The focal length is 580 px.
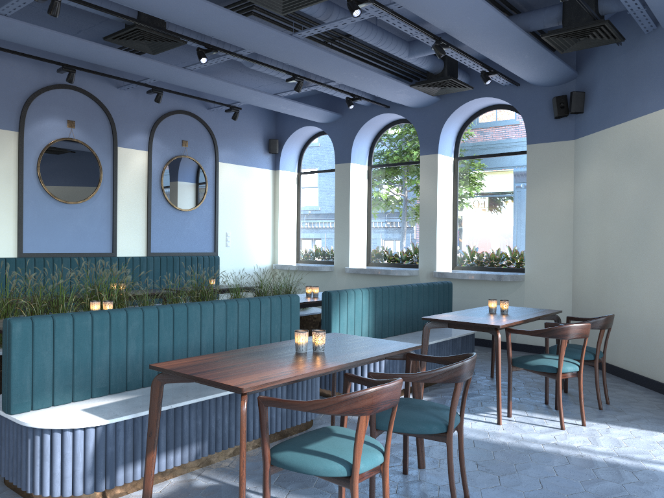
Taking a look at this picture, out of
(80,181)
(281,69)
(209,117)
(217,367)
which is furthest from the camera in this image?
(209,117)

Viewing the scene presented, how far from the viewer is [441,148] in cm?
833

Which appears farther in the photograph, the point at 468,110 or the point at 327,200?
the point at 327,200

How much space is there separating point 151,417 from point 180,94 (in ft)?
20.6

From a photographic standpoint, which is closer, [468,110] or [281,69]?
[281,69]

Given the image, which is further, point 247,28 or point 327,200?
point 327,200

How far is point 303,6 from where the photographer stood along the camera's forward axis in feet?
16.1

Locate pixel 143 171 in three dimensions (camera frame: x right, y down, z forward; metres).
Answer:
(-2.73, -1.12, 8.33)

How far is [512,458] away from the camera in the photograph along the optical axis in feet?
12.1

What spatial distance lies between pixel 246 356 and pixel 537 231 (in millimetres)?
5329

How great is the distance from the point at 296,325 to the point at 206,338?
2.96ft

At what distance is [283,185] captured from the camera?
10.4m

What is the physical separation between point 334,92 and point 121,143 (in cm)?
310

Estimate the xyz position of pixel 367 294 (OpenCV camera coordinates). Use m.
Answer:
(0.34, 0.42, 5.38)

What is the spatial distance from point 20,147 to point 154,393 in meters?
5.45

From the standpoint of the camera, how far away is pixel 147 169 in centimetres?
838

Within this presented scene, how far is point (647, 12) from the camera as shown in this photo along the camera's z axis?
5206 mm

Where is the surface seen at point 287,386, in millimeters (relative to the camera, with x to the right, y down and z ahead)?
(-308, 955, 3985)

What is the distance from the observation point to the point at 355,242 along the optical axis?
9406mm

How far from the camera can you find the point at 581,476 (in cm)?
342

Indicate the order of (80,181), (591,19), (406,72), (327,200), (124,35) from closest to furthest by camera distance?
1. (591,19)
2. (124,35)
3. (80,181)
4. (406,72)
5. (327,200)

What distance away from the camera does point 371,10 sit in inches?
205

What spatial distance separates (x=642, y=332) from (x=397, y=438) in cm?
314
